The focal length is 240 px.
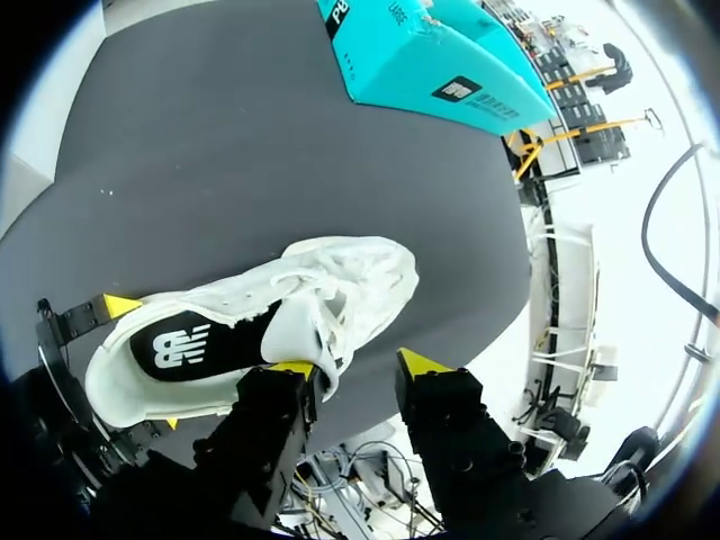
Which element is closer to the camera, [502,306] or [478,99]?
[478,99]

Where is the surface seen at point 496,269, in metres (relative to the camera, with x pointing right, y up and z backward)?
(0.241, -0.007, -0.379)

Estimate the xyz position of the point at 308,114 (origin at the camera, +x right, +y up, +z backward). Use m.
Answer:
(-0.060, 0.170, -0.224)

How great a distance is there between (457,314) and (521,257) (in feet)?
0.82

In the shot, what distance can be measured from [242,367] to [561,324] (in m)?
3.53

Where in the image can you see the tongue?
(302, 335)

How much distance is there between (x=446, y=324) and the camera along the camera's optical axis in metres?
0.31

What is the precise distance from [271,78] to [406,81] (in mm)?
159

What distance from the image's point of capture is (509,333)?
176.8cm

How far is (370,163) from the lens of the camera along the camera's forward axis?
0.854 ft

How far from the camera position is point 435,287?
0.30 metres

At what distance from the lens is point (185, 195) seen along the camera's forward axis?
0.17 meters

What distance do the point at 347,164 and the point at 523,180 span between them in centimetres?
231.9

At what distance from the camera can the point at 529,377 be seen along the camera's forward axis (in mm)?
2099

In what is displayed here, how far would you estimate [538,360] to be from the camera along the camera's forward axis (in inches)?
81.90

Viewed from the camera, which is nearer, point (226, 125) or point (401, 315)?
point (226, 125)

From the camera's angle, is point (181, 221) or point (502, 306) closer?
point (181, 221)

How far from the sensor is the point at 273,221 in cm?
21.1
